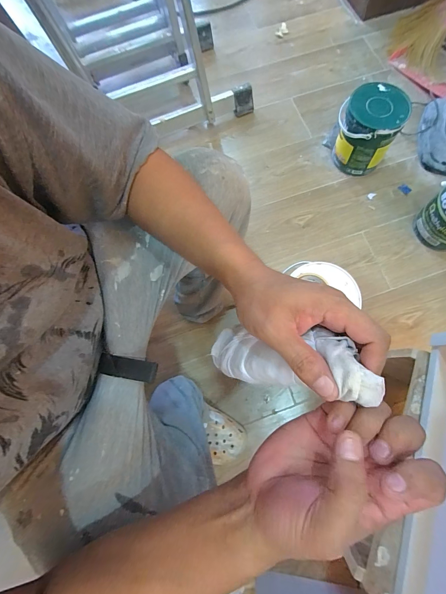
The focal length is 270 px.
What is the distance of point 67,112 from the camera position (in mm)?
231

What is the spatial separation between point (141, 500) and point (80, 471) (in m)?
0.079

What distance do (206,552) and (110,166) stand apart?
1.136 feet

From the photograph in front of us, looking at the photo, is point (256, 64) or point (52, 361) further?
point (256, 64)

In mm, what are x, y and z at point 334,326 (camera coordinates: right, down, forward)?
(88, 21, 207)

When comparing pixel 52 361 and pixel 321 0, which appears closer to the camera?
pixel 52 361

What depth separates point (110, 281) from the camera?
0.398 meters

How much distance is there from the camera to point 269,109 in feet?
3.141

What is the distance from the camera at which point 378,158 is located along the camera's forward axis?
788 mm

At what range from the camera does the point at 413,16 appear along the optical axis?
3.098 ft

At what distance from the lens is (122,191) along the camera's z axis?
313 mm

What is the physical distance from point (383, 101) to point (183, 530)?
99.7cm

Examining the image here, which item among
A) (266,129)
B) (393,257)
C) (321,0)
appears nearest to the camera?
(393,257)

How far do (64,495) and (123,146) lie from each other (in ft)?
1.283

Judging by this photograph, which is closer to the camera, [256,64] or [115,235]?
[115,235]

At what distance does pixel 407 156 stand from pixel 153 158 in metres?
0.970

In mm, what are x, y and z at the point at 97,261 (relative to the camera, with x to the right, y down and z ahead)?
(-173, -54, 405)

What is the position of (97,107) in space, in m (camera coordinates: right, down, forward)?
(-0.115, -0.178, 0.255)

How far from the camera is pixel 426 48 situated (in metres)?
0.903

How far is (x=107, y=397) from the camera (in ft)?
1.207

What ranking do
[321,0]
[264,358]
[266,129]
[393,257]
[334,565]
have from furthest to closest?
[321,0] → [266,129] → [393,257] → [334,565] → [264,358]

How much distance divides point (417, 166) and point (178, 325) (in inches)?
37.63

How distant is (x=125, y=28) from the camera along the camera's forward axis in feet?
2.858
